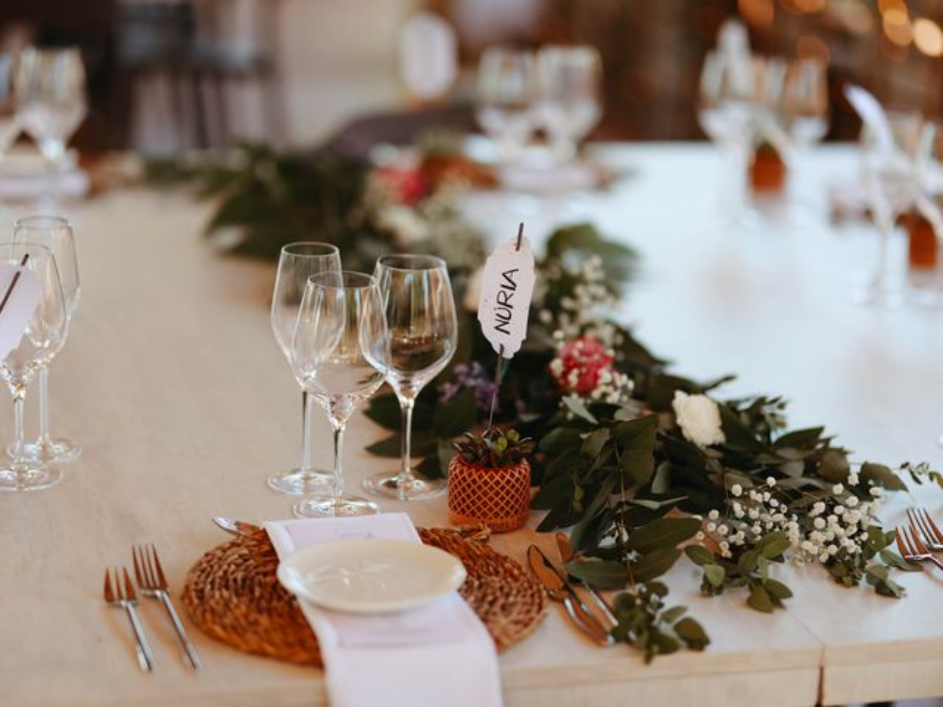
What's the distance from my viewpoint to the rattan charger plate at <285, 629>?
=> It's roughly 1.79 m from the lens.
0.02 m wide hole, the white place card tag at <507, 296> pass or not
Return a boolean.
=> False
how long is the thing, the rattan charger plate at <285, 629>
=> 0.31 m.
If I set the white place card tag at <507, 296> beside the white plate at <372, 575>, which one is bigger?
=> The white plate wins.
